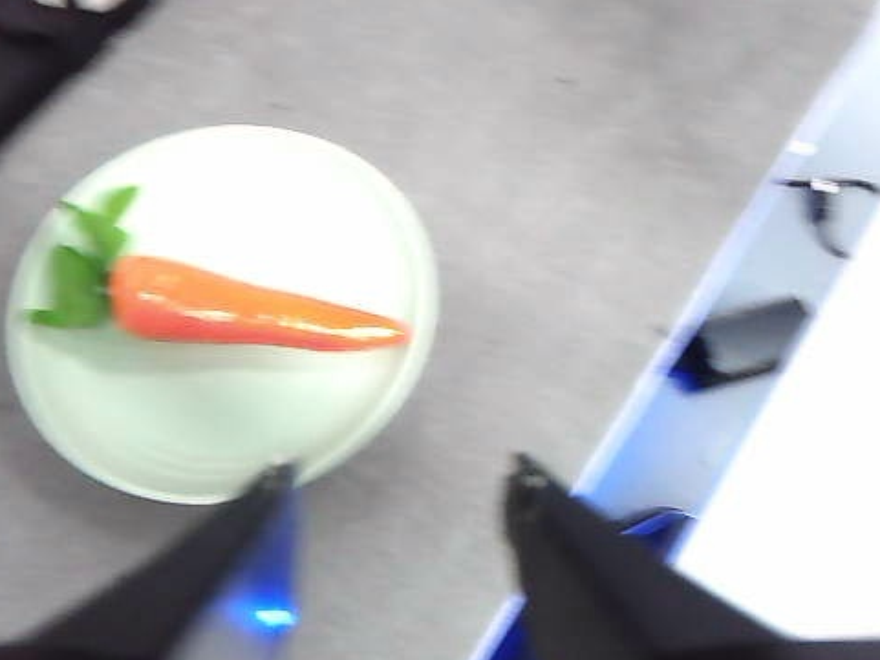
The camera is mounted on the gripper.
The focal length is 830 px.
(1) If the camera were rotated 180 degrees about its viewing axis, would the carrot at <255, 306> appear to the right of the gripper?
Solution: yes
(2) Which way should the camera pan to push the carrot at <255, 306> out of the frame as quickly as possible: left or right?
Solution: right
